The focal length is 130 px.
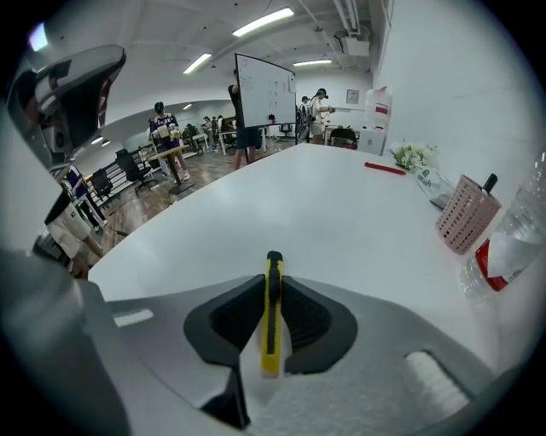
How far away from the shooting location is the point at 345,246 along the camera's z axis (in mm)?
137

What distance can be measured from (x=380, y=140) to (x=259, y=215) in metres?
1.688

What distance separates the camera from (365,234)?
147 millimetres

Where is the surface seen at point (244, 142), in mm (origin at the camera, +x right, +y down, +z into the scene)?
(-432, -1059, 1722)

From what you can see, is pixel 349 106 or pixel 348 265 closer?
pixel 348 265

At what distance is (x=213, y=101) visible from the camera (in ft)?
14.735

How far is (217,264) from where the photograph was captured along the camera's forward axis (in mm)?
132

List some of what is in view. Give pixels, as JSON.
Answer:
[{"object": "yellow utility knife", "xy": [271, 316]}]

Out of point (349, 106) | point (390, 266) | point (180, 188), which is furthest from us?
point (349, 106)

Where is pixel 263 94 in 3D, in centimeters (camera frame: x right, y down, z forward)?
(-13.2, -148.7, 125.1)

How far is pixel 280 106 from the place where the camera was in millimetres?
1526

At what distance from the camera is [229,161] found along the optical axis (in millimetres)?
3180

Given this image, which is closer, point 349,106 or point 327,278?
point 327,278

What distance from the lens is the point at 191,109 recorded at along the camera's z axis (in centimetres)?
417.8

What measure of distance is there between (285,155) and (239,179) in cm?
22.8

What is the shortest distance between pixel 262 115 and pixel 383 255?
1837 millimetres

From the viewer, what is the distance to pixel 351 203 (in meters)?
0.201

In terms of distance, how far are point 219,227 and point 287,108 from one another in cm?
221.5
